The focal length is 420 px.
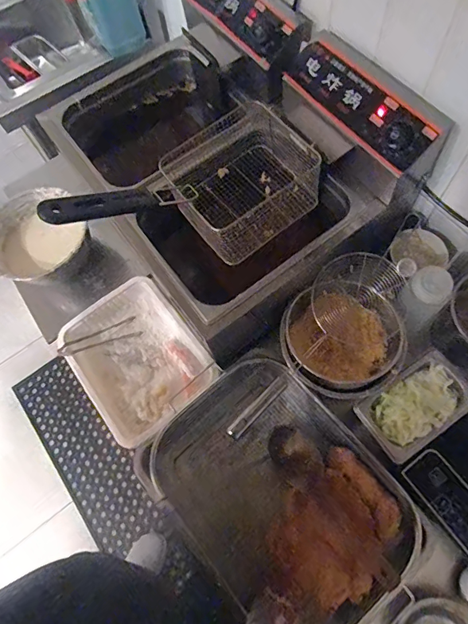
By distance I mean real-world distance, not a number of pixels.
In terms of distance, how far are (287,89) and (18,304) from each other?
155.6 centimetres

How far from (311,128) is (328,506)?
1.932 ft

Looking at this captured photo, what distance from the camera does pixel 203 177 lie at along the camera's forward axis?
0.728m

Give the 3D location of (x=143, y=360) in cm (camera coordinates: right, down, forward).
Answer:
(-16.4, 8.8, 77.1)

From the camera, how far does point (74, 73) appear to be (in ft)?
3.623

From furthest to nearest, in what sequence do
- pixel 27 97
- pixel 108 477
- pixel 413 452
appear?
pixel 27 97, pixel 108 477, pixel 413 452

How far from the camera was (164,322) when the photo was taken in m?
0.801

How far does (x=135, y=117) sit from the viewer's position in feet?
2.866

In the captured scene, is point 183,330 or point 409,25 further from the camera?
point 183,330

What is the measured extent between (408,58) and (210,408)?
62.8cm

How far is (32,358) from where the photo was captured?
5.852 ft

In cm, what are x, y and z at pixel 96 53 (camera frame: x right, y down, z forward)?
(-38.5, -72.6, 115.1)

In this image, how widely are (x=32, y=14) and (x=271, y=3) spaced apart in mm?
982

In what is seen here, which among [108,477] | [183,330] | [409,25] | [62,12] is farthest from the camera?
[62,12]

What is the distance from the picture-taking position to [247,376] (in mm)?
749

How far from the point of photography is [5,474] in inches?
63.97

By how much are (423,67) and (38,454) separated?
5.636ft

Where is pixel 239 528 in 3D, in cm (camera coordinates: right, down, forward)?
(0.9, 33.4, 66.3)

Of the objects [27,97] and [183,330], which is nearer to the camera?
[183,330]

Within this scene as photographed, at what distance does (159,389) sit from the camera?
76.1 centimetres

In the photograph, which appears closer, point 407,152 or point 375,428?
point 407,152

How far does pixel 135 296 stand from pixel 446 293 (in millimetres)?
542

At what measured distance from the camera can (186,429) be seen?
734 mm
